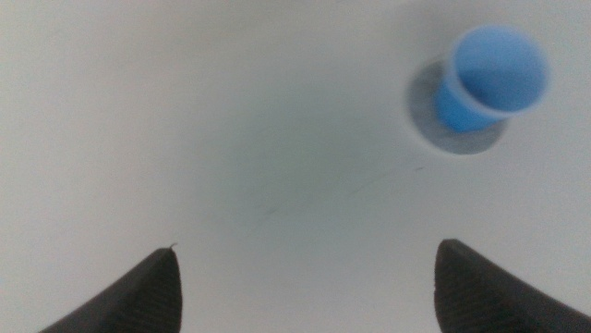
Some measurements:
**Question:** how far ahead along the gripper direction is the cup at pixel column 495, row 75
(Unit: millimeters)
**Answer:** Approximately 235 mm.

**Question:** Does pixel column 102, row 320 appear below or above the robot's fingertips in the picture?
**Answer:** In the picture, pixel column 102, row 320 is below the robot's fingertips.

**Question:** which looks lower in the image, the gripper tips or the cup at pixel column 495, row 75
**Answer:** In the image, the gripper tips appear lower than the cup at pixel column 495, row 75.

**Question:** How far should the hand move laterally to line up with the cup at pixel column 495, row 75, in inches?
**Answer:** Something like 6.1 in to the right.

